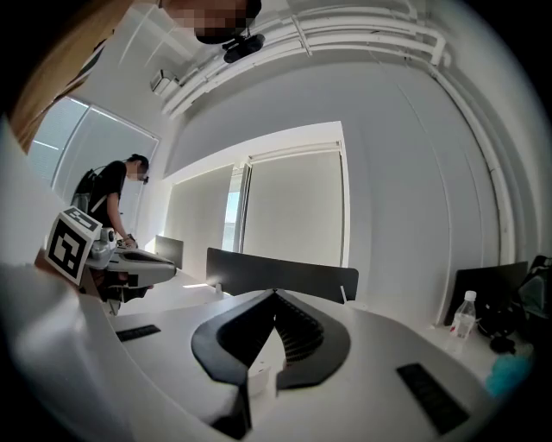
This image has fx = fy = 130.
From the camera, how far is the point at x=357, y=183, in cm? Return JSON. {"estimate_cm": 51.8}
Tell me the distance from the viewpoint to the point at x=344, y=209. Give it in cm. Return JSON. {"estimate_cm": 71.5}
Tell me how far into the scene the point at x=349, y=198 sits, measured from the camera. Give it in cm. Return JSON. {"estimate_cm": 52.3}
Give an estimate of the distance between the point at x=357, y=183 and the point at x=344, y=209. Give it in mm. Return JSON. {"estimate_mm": 222}
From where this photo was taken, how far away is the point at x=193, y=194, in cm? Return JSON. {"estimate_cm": 125.1}
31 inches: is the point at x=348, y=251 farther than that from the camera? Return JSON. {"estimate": false}
